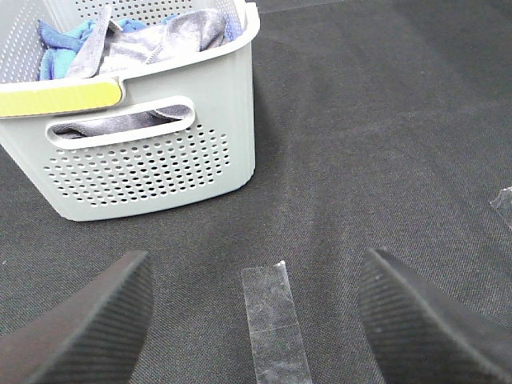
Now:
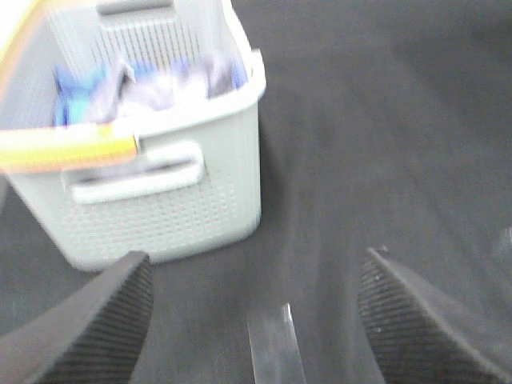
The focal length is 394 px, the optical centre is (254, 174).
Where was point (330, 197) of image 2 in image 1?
[326, 153]
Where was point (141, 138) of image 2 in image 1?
[125, 80]
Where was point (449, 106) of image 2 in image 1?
[449, 60]
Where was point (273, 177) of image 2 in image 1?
[267, 133]
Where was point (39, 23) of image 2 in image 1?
out of view
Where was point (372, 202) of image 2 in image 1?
[369, 158]
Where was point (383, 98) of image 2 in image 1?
[382, 53]
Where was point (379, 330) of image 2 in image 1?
on the gripper
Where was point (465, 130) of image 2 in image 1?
[465, 84]
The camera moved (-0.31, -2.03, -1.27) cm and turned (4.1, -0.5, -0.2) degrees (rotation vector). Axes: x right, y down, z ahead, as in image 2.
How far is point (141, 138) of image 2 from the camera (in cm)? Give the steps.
Match in image 1: (125, 80)
Lens distortion: small
With the camera's turn undone = (125, 80) rotated by (-4.1, 0.5, 0.2) degrees = (131, 109)
Shift in y = 109 − 138 = -29 px
Pixels from centre = 109 − 174 = -65 px
Depth = (focal length × move down − pixels from centre × move ahead) / shift = (394 × (-2.03) − (-65) × (-1.27)) / (-29) = (-799.82 − 82.55) / (-29) = -882.37 / (-29) = 30.4 cm
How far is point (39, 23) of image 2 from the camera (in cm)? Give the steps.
Match in image 1: out of view, so can't triangulate
Estimated depth ≈ 53.0 cm
